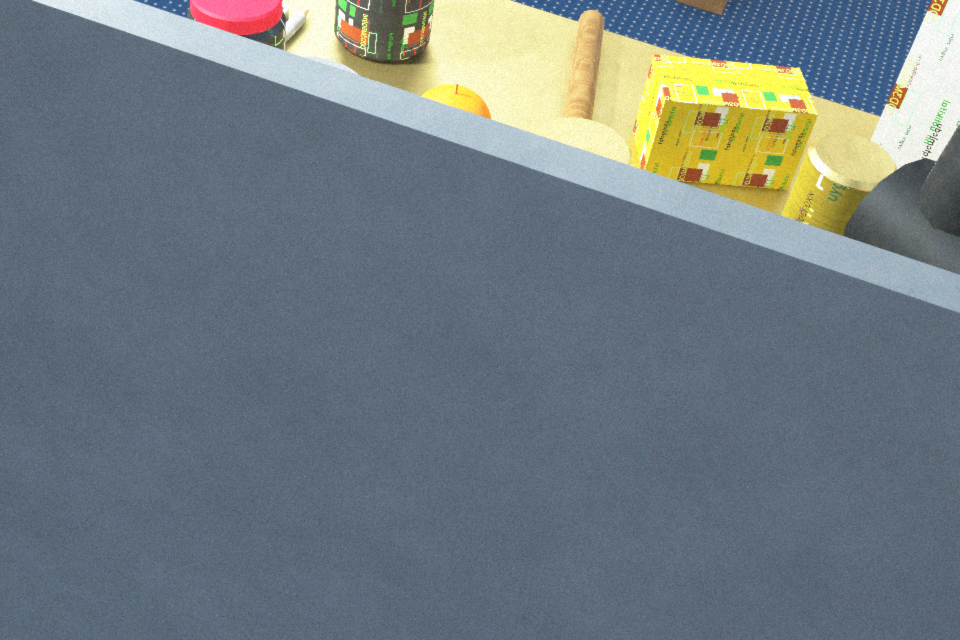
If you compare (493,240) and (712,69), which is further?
(712,69)

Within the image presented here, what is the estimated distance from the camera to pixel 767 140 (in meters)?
1.001

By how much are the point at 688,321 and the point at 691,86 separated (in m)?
0.589

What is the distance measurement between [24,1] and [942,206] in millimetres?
479

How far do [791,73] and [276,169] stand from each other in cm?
67.3

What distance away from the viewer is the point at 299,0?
45.36 inches

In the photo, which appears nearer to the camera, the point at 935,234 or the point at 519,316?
the point at 519,316

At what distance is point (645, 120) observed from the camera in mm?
1028

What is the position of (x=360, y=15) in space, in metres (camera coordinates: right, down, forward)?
(-0.105, -0.268, 1.064)

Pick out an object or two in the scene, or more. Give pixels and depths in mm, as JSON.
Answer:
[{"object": "box", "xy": [723, 122], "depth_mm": 987}]

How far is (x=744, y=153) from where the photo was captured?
101.0cm

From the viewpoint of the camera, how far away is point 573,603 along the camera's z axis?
57.5 cm

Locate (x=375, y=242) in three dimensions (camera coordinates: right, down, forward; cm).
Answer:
(-4.1, -3.0, 46.9)

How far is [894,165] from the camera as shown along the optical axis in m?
0.872

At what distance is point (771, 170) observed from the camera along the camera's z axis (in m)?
1.024

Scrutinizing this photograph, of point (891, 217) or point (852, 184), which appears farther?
point (852, 184)

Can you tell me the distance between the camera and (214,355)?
55.1cm

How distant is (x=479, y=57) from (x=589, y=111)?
138 mm
